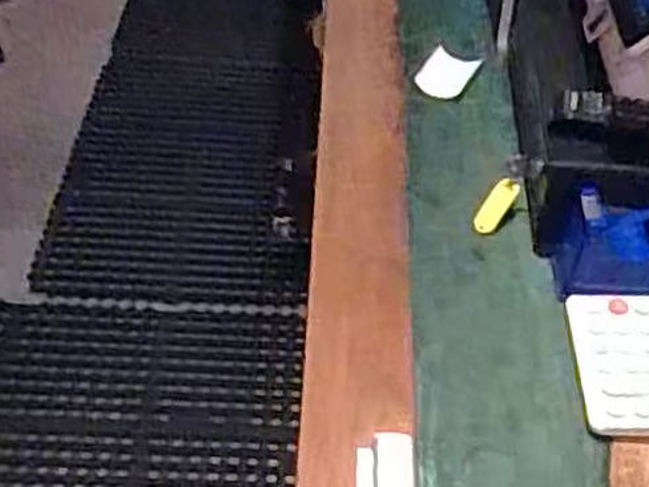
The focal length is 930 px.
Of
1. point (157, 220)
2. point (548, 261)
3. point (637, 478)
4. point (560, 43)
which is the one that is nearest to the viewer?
point (637, 478)

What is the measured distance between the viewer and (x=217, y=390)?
181.4 cm

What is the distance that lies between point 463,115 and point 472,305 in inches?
10.52

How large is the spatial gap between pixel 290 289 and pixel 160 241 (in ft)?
1.261

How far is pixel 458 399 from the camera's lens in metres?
0.709

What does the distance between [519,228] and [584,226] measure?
0.229 ft

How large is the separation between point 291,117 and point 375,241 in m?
1.412

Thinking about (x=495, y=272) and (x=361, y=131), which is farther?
(x=361, y=131)

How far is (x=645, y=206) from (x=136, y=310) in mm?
1359

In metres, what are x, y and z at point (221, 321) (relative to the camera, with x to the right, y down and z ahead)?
(-0.210, 0.160, 1.907)

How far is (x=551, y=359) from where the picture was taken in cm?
71.2

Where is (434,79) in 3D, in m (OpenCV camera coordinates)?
(0.115, -0.170, 0.992)

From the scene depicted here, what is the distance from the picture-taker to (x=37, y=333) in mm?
1869

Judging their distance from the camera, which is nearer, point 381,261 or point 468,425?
point 468,425

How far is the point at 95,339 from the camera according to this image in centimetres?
186.7

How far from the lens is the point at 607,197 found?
0.757m

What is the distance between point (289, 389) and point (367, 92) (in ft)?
2.883

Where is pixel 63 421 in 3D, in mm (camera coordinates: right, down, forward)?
(-491, 335, 1753)

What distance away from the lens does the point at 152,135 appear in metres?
2.372

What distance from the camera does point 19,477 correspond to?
1.674 m

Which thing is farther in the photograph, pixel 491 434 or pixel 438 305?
pixel 438 305

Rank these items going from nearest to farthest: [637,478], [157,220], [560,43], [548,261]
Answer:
[637,478] → [548,261] → [560,43] → [157,220]

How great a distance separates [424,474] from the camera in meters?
0.636
